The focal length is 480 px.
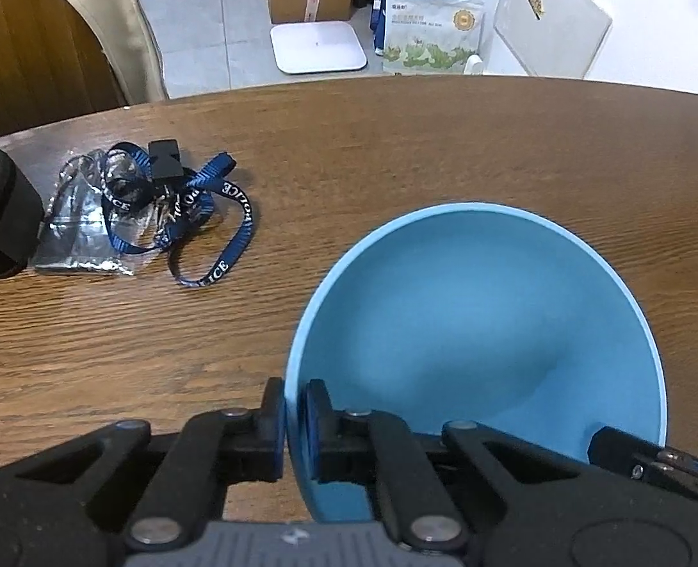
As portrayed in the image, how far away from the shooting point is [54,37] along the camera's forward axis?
34.1 cm

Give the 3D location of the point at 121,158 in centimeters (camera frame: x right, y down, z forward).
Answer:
(-14.0, -7.8, 26.8)

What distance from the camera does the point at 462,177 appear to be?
31.7 centimetres

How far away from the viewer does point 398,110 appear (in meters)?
0.341

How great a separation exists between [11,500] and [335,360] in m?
0.127

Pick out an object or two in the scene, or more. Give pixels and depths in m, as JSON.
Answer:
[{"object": "light blue bowl", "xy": [479, 320], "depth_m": 0.197}, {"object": "brown wooden table", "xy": [428, 153], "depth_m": 0.324}]

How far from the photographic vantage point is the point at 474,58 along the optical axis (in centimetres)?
132.3

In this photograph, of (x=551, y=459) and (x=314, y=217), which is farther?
(x=314, y=217)

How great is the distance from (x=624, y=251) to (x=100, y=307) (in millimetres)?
347

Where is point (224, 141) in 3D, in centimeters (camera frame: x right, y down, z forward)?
(-8.4, -9.7, 31.0)

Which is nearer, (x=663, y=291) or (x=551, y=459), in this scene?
(x=551, y=459)

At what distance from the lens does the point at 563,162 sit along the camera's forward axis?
33.8 centimetres

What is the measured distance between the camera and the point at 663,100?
1.351 ft

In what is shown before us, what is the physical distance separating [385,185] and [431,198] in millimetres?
31

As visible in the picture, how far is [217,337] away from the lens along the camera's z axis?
0.247 metres

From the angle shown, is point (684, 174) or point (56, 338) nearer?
point (56, 338)

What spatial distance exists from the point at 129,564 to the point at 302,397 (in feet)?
0.302

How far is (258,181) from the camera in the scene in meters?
0.298
